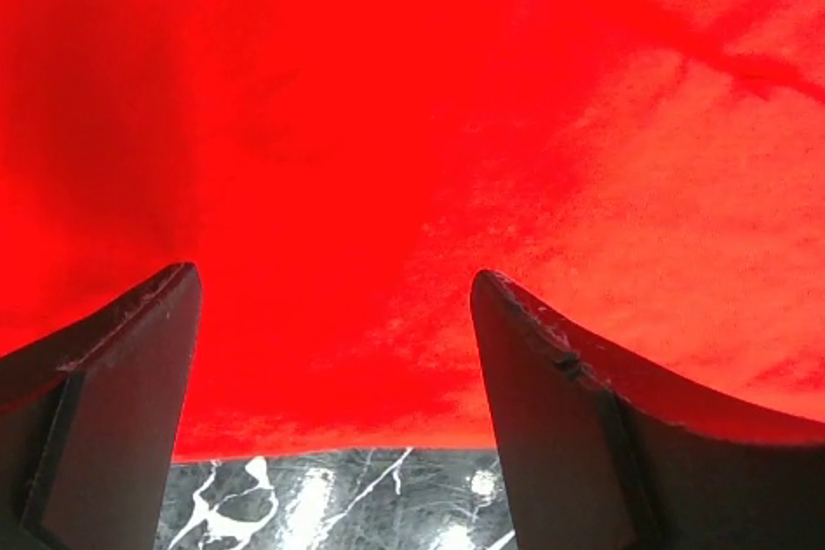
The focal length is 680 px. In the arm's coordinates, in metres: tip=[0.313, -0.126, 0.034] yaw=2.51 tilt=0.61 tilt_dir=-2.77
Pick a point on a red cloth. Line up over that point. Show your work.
Red cloth: pixel (354, 42)
Spot straight below the gripper: (305, 249)
Error right in the picture ≈ 0.011 m
Error up in the picture ≈ 0.050 m
Picture right, in the arm's axes = (cos(yaw), sin(yaw)) = (cos(2.51), sin(2.51)) = (-0.807, 0.590)
Picture up, in the arm's axes = (-sin(yaw), cos(yaw)) = (-0.590, -0.807)
Move = error right · picture right + error up · picture up = 0.011 · (-0.807, 0.590) + 0.050 · (-0.590, -0.807) = (-0.038, -0.034) m
Goal = tip + move = (0.313, -0.126) + (-0.038, -0.034) = (0.275, -0.160) m
Distance to move = √((-0.038)² + (-0.034)²) = 0.051 m
Already lined up (within 0.02 m)? 0.051 ≥ 0.02, so no
